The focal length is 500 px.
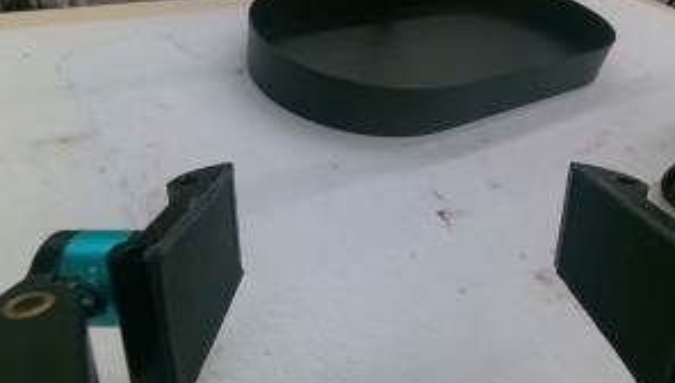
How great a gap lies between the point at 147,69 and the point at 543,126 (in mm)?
241

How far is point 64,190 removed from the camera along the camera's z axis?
0.681 feet

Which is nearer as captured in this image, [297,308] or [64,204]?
[297,308]

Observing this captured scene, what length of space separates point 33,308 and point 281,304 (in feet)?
0.38

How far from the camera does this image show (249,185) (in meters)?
0.23

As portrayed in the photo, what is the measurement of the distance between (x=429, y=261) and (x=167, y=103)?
16.1 centimetres

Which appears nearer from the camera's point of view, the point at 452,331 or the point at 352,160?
the point at 452,331

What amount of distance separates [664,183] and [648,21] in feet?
1.11

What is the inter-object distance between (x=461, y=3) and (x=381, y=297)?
1.130ft

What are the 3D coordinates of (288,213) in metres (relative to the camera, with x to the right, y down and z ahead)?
(-0.021, 0.009, 0.214)

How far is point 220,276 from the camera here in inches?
3.70

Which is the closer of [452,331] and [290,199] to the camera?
[452,331]

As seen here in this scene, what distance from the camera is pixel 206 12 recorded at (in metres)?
0.36

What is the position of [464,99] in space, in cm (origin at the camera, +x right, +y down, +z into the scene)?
(7.1, -5.2, 27.5)

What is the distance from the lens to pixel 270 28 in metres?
0.34

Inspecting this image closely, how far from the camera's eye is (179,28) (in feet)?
1.11

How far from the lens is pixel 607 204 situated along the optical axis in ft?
0.29

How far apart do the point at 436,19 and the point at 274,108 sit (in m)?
0.21

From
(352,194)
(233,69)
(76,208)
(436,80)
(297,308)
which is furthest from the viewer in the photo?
(436,80)

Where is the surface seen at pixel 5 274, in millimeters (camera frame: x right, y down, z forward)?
(-114, 29, 173)

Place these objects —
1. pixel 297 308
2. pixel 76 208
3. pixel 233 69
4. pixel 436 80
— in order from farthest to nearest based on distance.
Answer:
pixel 436 80 > pixel 233 69 > pixel 76 208 > pixel 297 308

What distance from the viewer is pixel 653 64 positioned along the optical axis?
0.41m

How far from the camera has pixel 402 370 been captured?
0.16 m
